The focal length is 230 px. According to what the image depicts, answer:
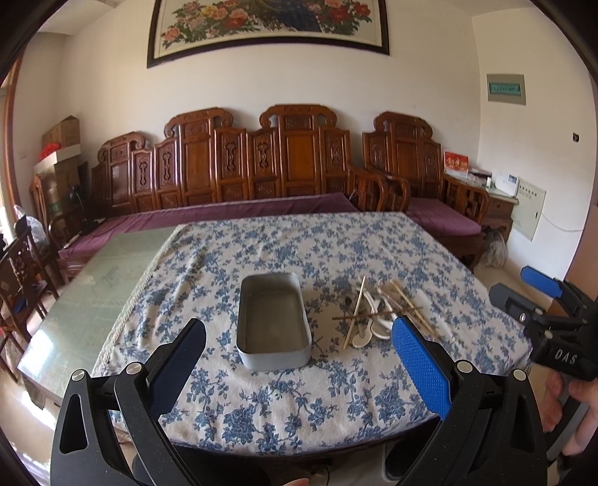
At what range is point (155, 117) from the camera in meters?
1.243

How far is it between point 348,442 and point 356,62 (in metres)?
1.959

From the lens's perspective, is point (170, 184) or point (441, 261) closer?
point (441, 261)

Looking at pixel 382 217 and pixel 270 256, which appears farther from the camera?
pixel 382 217

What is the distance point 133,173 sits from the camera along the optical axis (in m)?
1.350

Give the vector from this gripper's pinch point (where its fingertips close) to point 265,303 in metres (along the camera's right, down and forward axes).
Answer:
(-0.072, 0.074, 0.365)

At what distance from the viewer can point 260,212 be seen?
130.0cm

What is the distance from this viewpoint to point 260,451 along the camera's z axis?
23.6cm

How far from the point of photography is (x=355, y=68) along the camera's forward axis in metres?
1.227

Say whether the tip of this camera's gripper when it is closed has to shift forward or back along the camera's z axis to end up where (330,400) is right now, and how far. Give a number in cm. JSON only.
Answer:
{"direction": "forward", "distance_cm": 17.3}

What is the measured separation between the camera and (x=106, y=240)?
104.5cm

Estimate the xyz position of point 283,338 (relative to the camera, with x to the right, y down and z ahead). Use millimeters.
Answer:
(-29, 159, 415)

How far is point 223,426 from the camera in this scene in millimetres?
259

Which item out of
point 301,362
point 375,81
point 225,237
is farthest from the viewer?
point 375,81

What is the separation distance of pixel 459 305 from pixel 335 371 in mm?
364

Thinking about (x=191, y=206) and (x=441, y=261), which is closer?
(x=441, y=261)

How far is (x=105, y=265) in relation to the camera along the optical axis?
62.2cm

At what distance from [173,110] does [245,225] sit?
123.9 centimetres

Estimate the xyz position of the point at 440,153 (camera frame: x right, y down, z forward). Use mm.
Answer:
(1164, -832, 1491)

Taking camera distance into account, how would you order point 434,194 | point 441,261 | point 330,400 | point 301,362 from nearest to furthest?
1. point 330,400
2. point 301,362
3. point 441,261
4. point 434,194

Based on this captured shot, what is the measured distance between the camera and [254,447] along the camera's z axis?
23.6 centimetres

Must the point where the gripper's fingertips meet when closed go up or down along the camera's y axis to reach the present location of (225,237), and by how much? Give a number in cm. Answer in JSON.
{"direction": "up", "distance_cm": 9.5}

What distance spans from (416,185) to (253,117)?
1.302 m

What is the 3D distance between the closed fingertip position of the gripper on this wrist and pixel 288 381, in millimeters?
271

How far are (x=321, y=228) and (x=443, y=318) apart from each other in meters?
0.522

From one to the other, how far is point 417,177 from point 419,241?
1.089 m

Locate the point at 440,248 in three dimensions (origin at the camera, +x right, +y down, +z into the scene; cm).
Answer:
(50.1, -2.1, 70.5)
